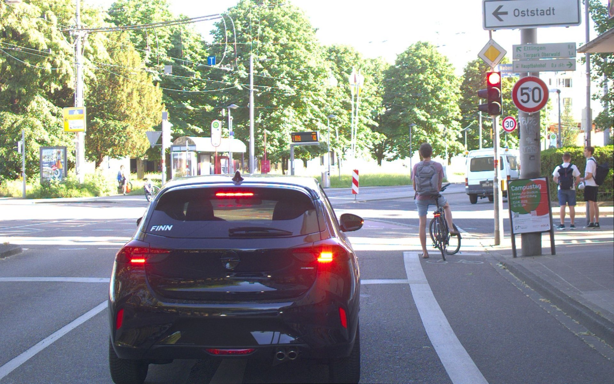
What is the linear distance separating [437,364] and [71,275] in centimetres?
769

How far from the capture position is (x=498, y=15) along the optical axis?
57.3 feet

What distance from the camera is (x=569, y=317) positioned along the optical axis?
1099 cm

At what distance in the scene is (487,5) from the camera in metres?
17.4

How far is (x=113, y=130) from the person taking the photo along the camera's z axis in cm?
6268

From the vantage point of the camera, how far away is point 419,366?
8.44m

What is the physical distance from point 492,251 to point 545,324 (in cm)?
929

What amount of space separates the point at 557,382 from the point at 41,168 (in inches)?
2261

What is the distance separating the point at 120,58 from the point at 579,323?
176ft

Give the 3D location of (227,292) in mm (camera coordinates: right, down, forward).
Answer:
(-489, 654, 6926)

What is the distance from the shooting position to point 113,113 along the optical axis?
63873 millimetres

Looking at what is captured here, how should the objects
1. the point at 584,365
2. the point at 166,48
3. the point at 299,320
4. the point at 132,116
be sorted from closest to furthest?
1. the point at 299,320
2. the point at 584,365
3. the point at 132,116
4. the point at 166,48

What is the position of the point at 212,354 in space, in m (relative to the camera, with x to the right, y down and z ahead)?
(-0.59, 1.05, 6.97)

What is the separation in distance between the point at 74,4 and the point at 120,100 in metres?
6.53

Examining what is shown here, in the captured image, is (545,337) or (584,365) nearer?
(584,365)

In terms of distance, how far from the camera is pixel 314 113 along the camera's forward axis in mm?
79470

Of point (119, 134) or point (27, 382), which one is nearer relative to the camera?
point (27, 382)

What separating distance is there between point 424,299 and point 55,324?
429 centimetres

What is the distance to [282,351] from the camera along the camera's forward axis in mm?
6901

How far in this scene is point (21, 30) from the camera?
209 ft

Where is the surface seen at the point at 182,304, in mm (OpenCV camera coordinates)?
(-787, 739, 7037)

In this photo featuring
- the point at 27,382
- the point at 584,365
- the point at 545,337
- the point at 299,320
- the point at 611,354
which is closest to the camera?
the point at 299,320

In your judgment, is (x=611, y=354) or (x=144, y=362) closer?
(x=144, y=362)
